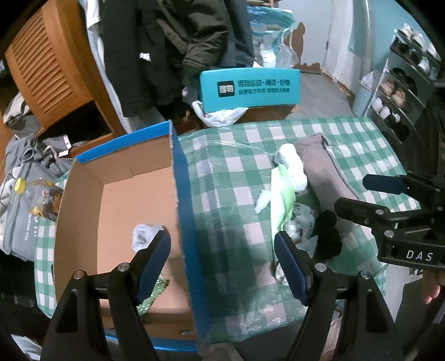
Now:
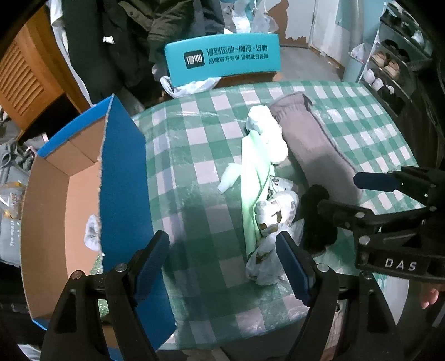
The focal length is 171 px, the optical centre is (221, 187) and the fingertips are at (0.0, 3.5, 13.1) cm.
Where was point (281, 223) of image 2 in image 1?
[302, 237]
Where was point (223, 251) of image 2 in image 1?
[256, 259]
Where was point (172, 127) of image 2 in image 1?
[213, 154]
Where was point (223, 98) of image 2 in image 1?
[254, 131]
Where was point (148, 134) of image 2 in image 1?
[189, 157]
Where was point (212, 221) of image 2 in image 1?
[248, 235]
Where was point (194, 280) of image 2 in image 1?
[232, 281]
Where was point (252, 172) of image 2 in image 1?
[279, 198]
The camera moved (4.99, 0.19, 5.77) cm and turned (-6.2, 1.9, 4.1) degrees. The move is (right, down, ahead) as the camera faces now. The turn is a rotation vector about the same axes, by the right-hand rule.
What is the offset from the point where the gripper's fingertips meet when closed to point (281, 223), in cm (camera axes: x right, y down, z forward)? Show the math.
In image 1: (302, 237)
Lens distortion: too large to triangulate
Depth by eye ~ 16.9 cm
Right of the camera ~ 6.3 cm
Down from the camera ~ 3.8 cm
From the fingertips = (right, down, depth) - fingertips = (6.3, 3.8, 16.9) - (0.0, 3.5, 13.1) = (6.3, 0.3, 3.8) cm
Between the fingers? no
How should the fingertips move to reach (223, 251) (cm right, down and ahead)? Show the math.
In image 1: (256, 259)
Lens distortion: too large to triangulate
Depth by eye ~ 19.3 cm
Right of the camera ~ 0.2 cm
Down from the camera ~ 7.7 cm
From the fingertips = (right, down, depth) - fingertips = (0.2, 7.7, 19.3) - (0.0, 3.5, 13.1) = (0.2, 4.2, 6.2) cm
Between the fingers? no
